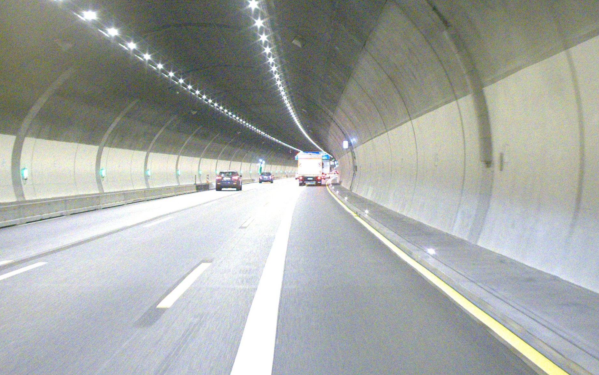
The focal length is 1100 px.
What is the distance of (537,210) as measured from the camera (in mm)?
17217

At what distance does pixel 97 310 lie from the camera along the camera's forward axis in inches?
479

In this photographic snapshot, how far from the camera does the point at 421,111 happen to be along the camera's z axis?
33.2 metres

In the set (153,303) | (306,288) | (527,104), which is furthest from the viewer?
(527,104)

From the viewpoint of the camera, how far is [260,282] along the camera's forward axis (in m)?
15.1

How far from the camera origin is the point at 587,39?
1371 cm

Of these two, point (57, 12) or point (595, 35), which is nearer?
point (595, 35)

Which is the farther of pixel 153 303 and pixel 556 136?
pixel 556 136

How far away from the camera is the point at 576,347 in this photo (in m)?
9.27

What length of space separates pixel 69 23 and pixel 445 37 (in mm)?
22724

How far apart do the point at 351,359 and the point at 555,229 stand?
24.0 feet

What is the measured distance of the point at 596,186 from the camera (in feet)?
46.2

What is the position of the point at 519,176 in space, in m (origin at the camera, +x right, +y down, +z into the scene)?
(3.78, -0.18, 18.95)

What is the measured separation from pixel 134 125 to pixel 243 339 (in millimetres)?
65980

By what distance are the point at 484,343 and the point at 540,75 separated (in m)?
7.67

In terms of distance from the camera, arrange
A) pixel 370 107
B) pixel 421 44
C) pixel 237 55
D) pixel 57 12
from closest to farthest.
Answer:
pixel 421 44
pixel 57 12
pixel 370 107
pixel 237 55

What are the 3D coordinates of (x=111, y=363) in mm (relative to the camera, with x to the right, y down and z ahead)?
(-1487, 1387, 8755)

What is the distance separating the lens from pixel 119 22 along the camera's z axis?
45876 mm

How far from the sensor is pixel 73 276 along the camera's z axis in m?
15.7

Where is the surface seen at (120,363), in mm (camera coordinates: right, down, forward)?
(-1425, 1393, 8801)

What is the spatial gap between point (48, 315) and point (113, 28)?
36.5 metres

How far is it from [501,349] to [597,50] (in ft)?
17.0

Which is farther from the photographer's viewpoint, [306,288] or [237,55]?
[237,55]
